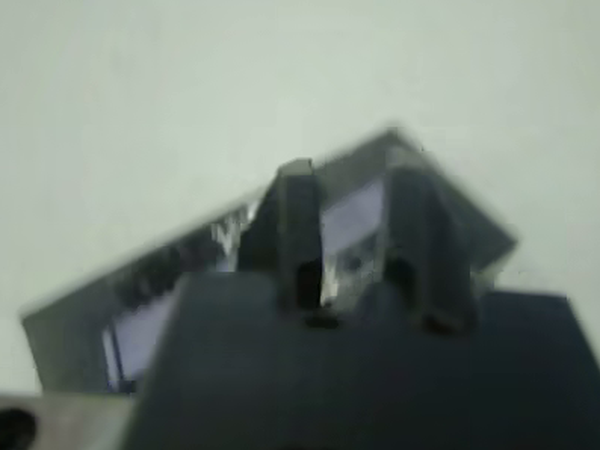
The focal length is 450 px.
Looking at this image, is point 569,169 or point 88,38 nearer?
point 569,169

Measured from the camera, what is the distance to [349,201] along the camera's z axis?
148 mm

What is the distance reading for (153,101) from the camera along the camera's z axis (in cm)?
19.8

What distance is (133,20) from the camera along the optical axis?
237 mm

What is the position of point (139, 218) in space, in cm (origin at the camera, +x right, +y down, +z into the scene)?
(-5.5, -0.3, 16.2)

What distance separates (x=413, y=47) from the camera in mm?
217

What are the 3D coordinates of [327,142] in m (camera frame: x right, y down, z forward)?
(0.011, -0.034, 0.180)

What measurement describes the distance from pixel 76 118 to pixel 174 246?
0.083 meters

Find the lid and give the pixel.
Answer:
[171, 274]

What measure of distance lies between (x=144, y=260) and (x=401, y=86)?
5.17 inches

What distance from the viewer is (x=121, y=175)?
174 mm

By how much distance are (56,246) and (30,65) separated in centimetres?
11.1

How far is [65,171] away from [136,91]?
5.0cm

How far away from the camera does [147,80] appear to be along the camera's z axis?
0.679 feet

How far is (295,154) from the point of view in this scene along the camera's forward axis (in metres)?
0.176

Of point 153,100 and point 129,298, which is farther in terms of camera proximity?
point 153,100

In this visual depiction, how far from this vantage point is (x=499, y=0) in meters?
0.242
